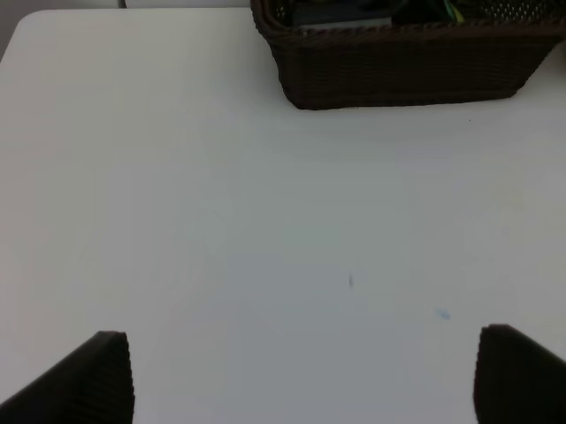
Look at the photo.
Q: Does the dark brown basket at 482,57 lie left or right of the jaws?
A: right
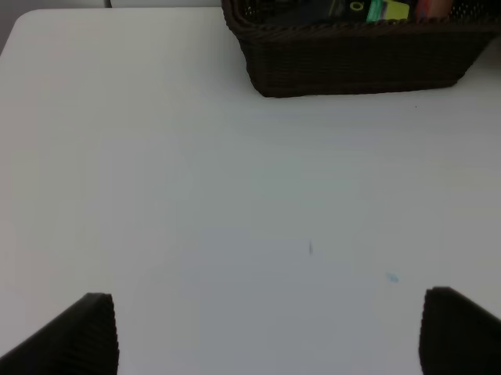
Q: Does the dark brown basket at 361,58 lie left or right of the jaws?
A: right
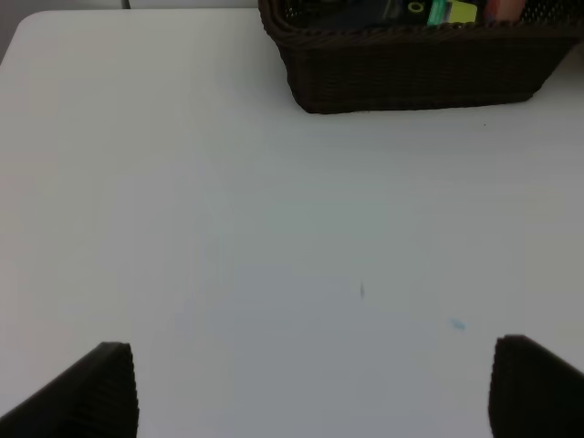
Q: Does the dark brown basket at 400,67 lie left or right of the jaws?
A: right
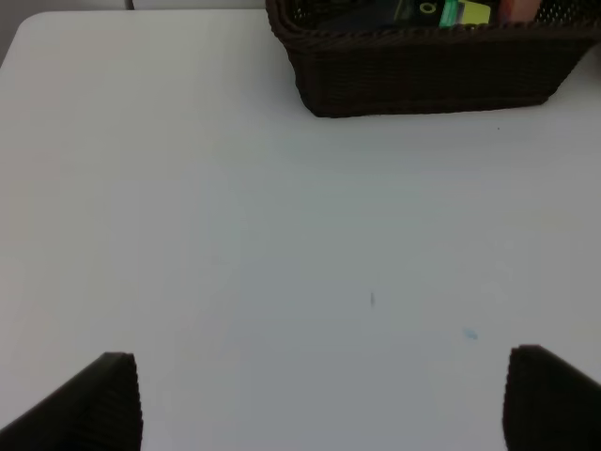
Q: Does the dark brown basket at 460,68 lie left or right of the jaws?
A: right
